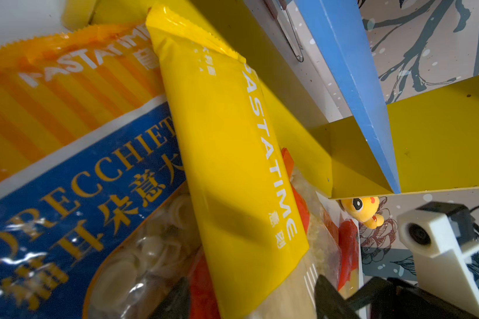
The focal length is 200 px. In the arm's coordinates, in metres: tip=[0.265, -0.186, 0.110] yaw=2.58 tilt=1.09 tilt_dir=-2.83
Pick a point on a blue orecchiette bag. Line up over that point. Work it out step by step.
Blue orecchiette bag: pixel (62, 198)
Going straight down, the gripper lands at: (217, 279)
Offset right in the picture: about -0.066 m
Offset up in the picture: about 0.037 m
Picture right, in the arm's axes = (cos(yaw), sin(yaw)) = (cos(2.58), sin(2.58)) = (-0.846, 0.533)
Picture up, in the arm's axes = (-sin(yaw), cos(yaw)) = (-0.533, -0.846)
Move = offset right * picture right + offset up * picture up = -0.066 * (-0.846, 0.533) + 0.037 * (-0.533, -0.846) = (0.036, -0.066) m
Target = tip + move = (0.265, -0.186) + (0.036, -0.066) = (0.301, -0.252) m
Length of the move = sqrt(0.036^2 + (-0.066)^2) = 0.075 m
Lined up to begin with (within 0.02 m)? 0.075 >= 0.02, so no
